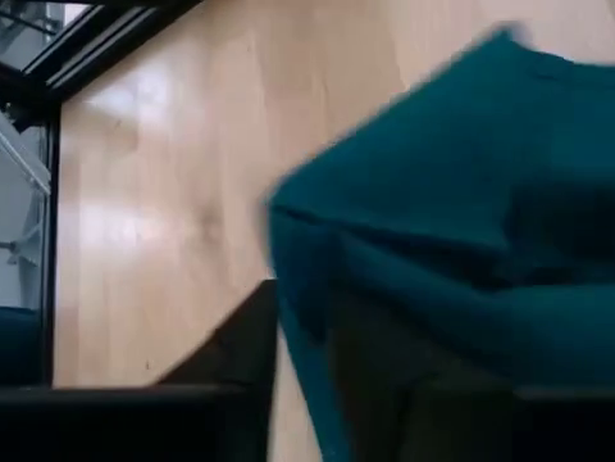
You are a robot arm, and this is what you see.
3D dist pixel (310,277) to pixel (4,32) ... 81.9 in
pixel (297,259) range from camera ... 4.2 in
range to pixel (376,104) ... 9.9 in
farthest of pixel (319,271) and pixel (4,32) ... pixel (4,32)
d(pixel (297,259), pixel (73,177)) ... 15.7 in
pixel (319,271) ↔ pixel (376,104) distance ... 6.8 in
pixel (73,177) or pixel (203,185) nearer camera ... pixel (203,185)
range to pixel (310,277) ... 4.2 in
